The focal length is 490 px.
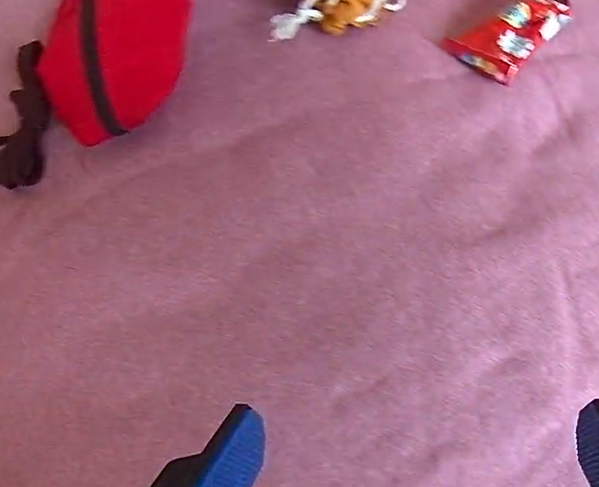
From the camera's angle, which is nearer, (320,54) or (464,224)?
(464,224)

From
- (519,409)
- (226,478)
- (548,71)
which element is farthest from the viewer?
(548,71)

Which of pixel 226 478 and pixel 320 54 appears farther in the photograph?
pixel 320 54

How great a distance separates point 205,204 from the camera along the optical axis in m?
0.271

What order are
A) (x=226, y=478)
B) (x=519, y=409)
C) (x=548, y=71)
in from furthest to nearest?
(x=548, y=71), (x=519, y=409), (x=226, y=478)

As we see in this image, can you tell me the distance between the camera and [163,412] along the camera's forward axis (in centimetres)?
24.1

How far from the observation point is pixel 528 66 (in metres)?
0.293

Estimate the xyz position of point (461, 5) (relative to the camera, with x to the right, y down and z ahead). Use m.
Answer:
(0.107, -0.175, 0.308)

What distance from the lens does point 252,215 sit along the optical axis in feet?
0.881

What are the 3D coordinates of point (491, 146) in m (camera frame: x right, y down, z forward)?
(0.115, -0.061, 0.277)

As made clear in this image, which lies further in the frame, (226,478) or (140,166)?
(140,166)

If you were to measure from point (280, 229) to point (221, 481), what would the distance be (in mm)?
184

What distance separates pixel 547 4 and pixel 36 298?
38.0cm

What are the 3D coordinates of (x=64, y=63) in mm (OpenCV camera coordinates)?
(-143, -104, 247)

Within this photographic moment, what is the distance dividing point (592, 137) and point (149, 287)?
0.293m

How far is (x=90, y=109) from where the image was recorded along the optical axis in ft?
0.821

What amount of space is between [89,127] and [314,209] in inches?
5.51

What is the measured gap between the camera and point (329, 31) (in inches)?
11.77

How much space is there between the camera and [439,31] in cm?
30.1

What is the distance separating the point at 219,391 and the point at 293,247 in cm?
8.6

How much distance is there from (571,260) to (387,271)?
0.369ft

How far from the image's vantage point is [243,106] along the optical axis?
11.33 inches

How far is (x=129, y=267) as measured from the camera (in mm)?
263
